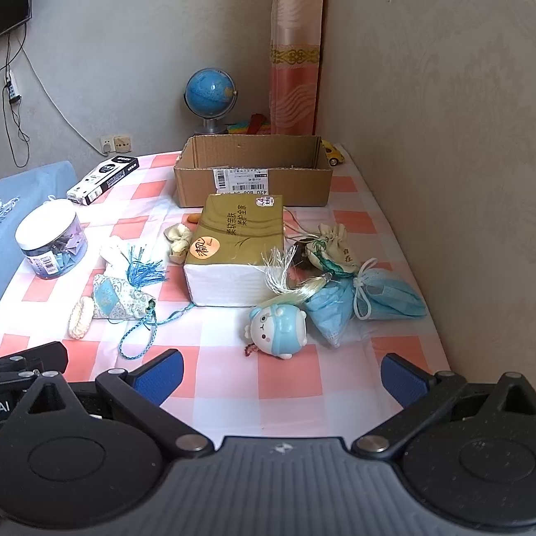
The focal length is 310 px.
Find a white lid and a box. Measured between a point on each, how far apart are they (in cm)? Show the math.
White lid: pixel (50, 220), depth ≈ 31.6 cm
Box: pixel (240, 227), depth ≈ 31.3 cm
Offset across the image ≈ 26.9 cm
Depth offset = 31.6 − 31.3 = 0.3 cm
Distance = √(offset across the image² + depth offset²) = √(26.9² + 0.3²) = 26.9 cm
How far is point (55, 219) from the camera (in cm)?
31.7
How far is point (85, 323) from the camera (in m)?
0.268
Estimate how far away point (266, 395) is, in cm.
25.3
